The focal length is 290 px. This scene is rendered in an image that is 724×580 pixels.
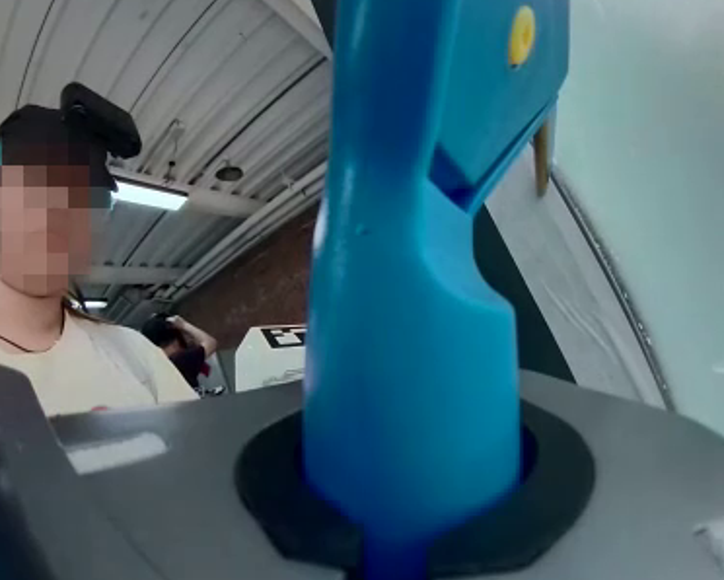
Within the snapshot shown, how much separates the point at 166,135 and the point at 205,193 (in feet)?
2.536

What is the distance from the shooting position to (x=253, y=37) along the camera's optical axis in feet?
4.276

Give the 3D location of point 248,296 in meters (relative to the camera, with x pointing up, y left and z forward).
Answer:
(-0.105, 1.275, 3.392)

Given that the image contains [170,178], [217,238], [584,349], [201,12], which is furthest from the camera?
[217,238]

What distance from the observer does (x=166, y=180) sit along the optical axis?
2237 mm

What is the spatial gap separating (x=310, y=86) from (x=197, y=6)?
960 mm

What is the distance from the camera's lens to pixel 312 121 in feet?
7.265

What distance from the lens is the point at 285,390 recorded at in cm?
8.7

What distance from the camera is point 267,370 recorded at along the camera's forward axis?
0.724 feet

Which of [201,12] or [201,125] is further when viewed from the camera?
[201,125]

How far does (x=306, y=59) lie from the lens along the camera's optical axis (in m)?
1.566

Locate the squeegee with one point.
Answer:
(434, 111)

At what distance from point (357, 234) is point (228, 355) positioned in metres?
3.342

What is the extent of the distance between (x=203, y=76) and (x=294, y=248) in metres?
1.809

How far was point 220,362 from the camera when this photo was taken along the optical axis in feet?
9.584

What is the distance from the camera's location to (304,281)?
9.806 feet

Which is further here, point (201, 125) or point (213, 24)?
point (201, 125)

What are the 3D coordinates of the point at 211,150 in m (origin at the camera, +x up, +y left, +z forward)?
(1.033, 1.257, 2.142)
